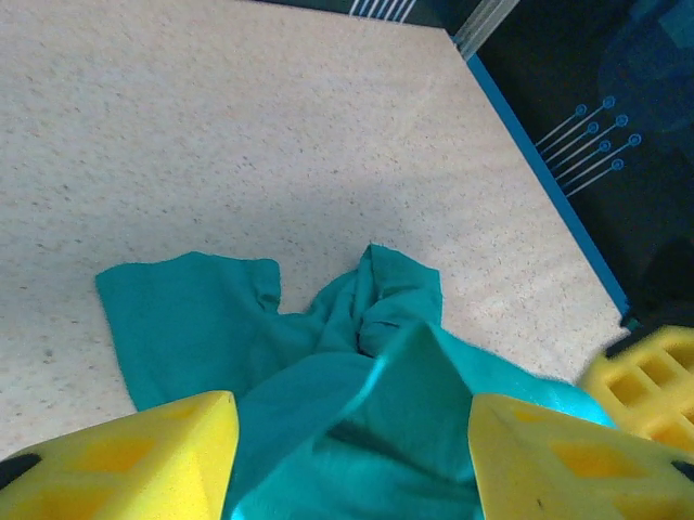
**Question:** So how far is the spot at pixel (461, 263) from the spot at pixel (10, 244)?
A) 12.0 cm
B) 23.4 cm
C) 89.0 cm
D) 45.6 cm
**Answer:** D) 45.6 cm

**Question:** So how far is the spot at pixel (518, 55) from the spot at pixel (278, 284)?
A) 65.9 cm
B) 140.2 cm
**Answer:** A) 65.9 cm

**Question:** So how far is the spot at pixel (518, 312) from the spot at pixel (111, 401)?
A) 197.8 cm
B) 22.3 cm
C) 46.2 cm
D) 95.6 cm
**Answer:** C) 46.2 cm

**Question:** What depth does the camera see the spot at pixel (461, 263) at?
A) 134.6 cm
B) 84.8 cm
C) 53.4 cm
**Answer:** C) 53.4 cm

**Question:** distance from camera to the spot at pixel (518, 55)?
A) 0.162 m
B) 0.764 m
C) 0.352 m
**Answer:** B) 0.764 m

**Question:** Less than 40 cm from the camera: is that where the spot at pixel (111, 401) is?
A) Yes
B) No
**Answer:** A) Yes

